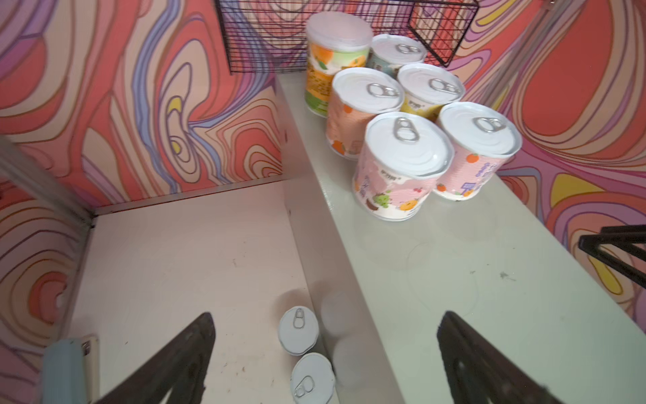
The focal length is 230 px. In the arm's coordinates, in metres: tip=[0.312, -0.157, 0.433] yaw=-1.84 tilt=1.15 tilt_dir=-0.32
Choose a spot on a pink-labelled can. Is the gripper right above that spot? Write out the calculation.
Pink-labelled can: pixel (485, 136)
Going straight down, the gripper lands at: (299, 377)
Error right in the picture: about 0.155 m
Error up in the picture: about 0.153 m
Picture right, in the arm's axes = (cos(yaw), sin(yaw)) = (cos(-1.84), sin(-1.84)) = (-0.266, -0.964)
Picture up, in the arm's axes = (-sin(yaw), cos(yaw)) = (0.964, -0.266)
Move = error right * picture right + error up * picture up = 0.155 * (-0.266, -0.964) + 0.153 * (0.964, -0.266) = (0.106, -0.190) m
Target = tip + move = (0.312, -0.157) + (0.106, -0.190) = (0.418, -0.347) m
Length of the move = sqrt(0.106^2 + (-0.190)^2) = 0.218 m
Lined up (within 0.02 m)? 0.218 >= 0.02, so no
